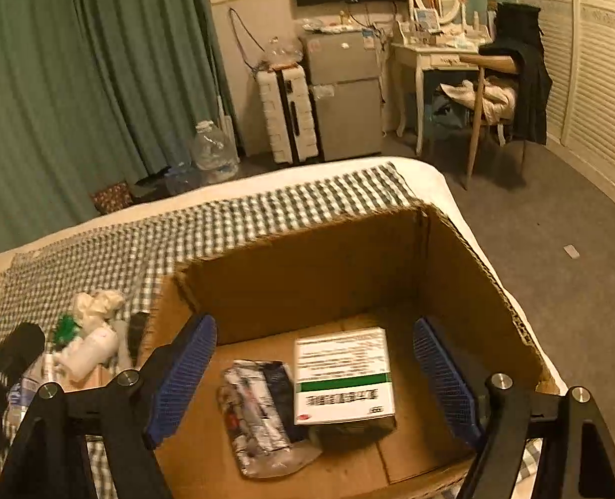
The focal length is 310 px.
Q1. Point 490,146: how much farther than point 518,270? A rough figure will do.
A1. Point 490,146 is 699 millimeters farther back.

Q2. How far does the camera sit from the cardboard box @ 316,268? A rough figure will do.
A2. Roughly 298 millimeters from the viewpoint.

Q3. Camera distance of point 454,9? A rough figure will do.
A3. Its depth is about 1414 millimeters.

Q4. How far would I have to move to get from point 460,236 to the cardboard box @ 316,268 in a straight line? A rough figure will do.
A4. About 137 millimeters apart.

Q5. How far does point 300,327 lie from the point of view of this shot? A rough figure will do.
A5. It's roughly 354 millimeters from the lens.

Q6. Camera distance of point 460,236? A rough figure will do.
A6. That's 235 millimeters.

